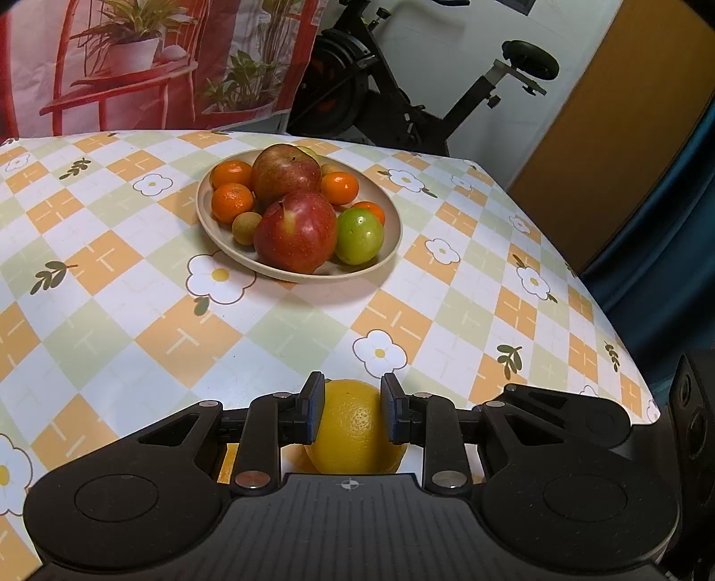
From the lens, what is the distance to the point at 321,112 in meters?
1.230

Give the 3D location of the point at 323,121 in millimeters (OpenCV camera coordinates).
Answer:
(-129, -774, 1257)

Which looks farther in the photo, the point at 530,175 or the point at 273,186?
the point at 530,175

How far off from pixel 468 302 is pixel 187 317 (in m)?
0.255

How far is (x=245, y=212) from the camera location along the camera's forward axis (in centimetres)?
26.4

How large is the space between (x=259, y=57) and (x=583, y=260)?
117.7 centimetres

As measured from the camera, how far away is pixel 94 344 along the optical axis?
17.5 cm

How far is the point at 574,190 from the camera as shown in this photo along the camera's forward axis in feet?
2.274

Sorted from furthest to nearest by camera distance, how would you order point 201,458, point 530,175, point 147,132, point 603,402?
1. point 530,175
2. point 147,132
3. point 603,402
4. point 201,458

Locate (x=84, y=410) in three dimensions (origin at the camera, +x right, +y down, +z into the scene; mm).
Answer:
(-167, 65, 148)

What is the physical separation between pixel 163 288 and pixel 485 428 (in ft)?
0.751

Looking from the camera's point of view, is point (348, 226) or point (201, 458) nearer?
point (201, 458)

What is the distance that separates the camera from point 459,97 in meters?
1.183

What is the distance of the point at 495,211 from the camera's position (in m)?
0.481

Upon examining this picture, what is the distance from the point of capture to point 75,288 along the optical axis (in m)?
0.190

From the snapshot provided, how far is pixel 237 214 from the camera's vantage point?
26.1 centimetres

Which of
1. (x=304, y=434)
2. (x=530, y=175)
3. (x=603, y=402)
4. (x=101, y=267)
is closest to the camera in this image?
(x=304, y=434)

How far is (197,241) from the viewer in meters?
0.259

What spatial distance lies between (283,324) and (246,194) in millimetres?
118

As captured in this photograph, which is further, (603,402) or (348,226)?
(348,226)

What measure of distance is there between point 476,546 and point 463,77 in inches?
60.35

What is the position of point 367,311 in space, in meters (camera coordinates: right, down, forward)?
(0.011, 0.005, 0.273)

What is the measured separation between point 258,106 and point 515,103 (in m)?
1.023
